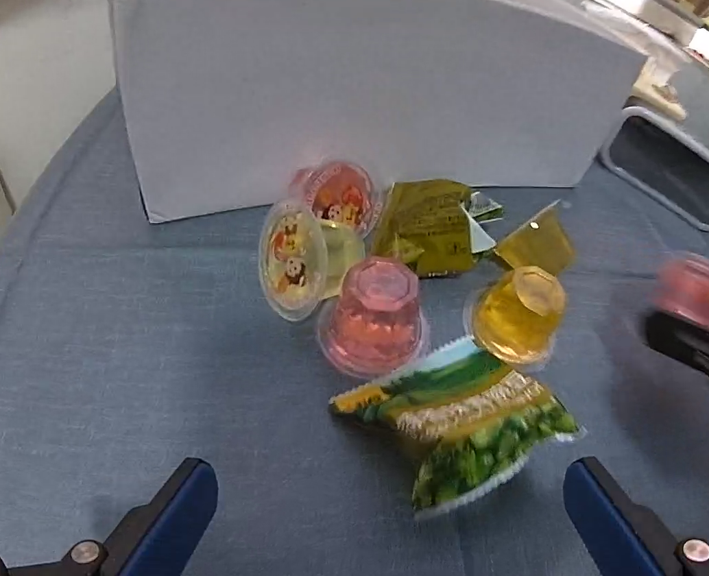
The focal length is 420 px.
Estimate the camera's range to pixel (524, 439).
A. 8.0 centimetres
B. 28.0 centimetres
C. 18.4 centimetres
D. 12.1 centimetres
D
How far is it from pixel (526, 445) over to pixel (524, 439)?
0.3 centimetres
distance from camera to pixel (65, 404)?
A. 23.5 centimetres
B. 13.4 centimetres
B
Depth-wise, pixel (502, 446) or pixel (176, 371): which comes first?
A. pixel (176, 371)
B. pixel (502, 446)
B
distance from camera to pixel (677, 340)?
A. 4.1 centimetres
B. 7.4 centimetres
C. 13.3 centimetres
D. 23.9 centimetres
C
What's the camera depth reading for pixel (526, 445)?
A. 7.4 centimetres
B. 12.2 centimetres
B
